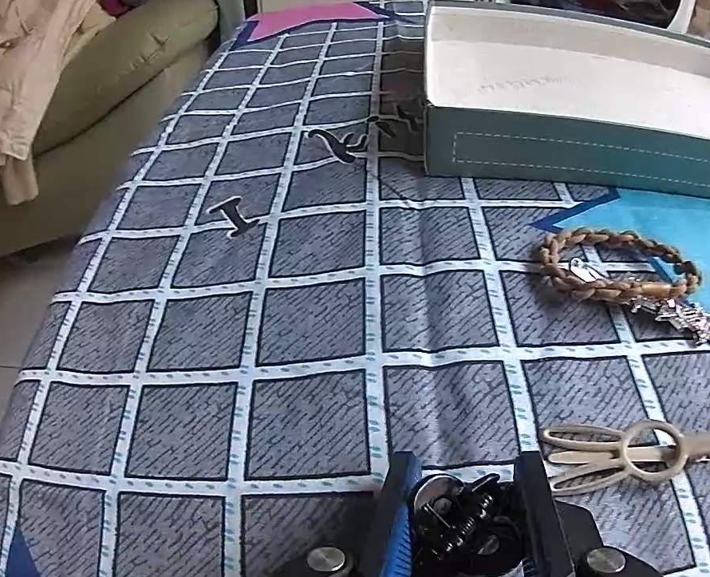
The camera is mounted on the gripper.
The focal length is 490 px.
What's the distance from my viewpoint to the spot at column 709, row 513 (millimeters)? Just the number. 101
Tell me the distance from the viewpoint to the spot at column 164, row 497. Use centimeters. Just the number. 12.9
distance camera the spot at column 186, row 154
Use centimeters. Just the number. 26.4
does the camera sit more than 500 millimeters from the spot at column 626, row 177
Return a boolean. false
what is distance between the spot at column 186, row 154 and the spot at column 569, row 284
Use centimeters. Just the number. 21.6
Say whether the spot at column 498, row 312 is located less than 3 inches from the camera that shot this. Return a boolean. false
